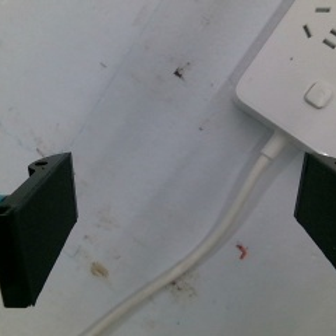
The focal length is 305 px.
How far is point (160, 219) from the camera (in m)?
0.230
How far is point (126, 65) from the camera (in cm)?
22.5
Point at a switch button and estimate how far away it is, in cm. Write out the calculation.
Position in the image: (319, 93)
Edges: (313, 105), (324, 82)
Size in pixels = sqrt((324 - 313)^2 + (105 - 82)^2) = 25 px
Physical size: about 1.4 cm
Depth = focal length * physical size / size in pixels = 305 * 1.4 / 25 = 17.1 cm
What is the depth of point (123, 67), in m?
0.226
